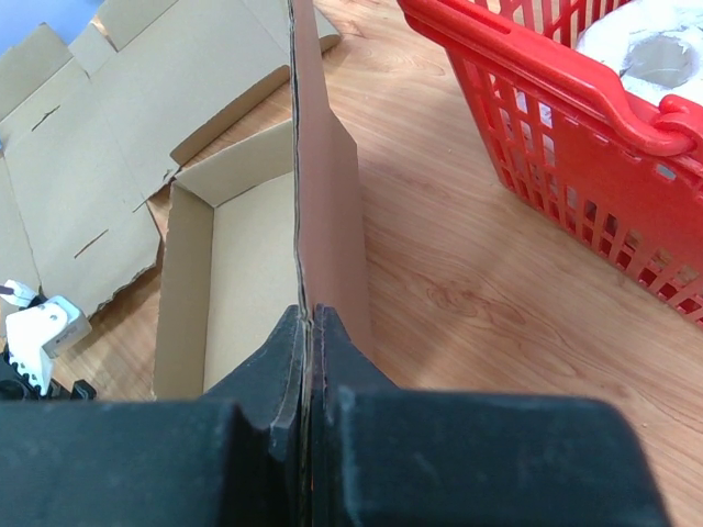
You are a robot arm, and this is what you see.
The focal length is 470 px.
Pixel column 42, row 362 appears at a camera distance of 367 millimeters.
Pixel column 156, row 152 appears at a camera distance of 570 millimeters.
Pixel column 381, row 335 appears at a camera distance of 424 millimeters.
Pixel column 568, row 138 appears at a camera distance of 249 millimeters.
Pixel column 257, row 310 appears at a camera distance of 462 millimeters.
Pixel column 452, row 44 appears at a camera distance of 224 millimeters.
